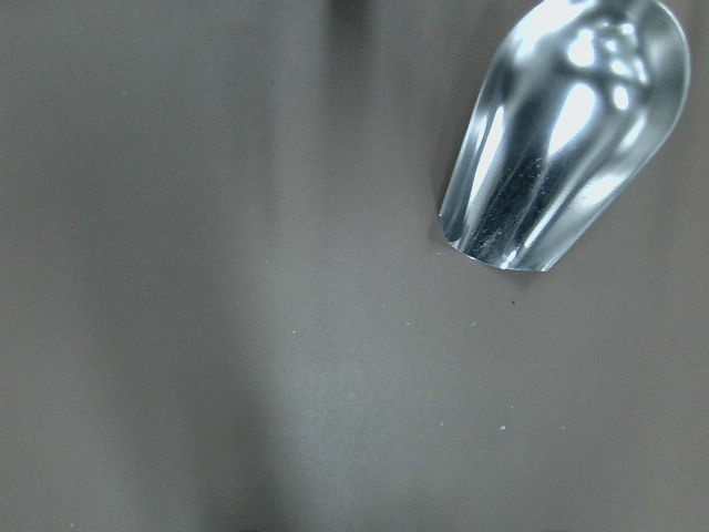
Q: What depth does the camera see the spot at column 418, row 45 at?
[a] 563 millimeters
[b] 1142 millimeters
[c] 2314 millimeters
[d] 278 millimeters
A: [d]
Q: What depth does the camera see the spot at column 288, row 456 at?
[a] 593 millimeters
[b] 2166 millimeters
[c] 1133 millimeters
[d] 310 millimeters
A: [d]
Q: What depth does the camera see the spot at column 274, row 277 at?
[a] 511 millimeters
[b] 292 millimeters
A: [b]
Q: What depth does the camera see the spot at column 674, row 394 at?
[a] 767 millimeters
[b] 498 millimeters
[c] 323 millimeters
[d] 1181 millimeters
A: [c]
